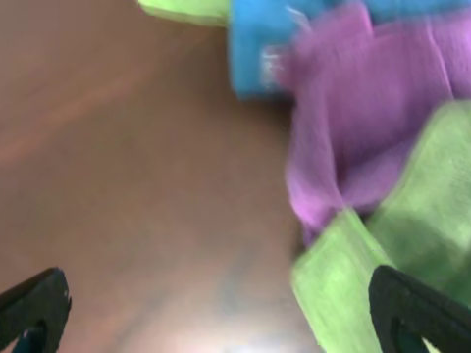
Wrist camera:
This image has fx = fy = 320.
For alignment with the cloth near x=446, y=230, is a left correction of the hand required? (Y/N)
N.

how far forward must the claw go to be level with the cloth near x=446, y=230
Roughly 8.5 cm ahead of the tips.

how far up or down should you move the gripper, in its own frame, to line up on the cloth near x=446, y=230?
Move the gripper 3.6 cm down.

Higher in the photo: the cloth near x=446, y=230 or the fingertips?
In the photo, the cloth near x=446, y=230 appears higher than the fingertips.

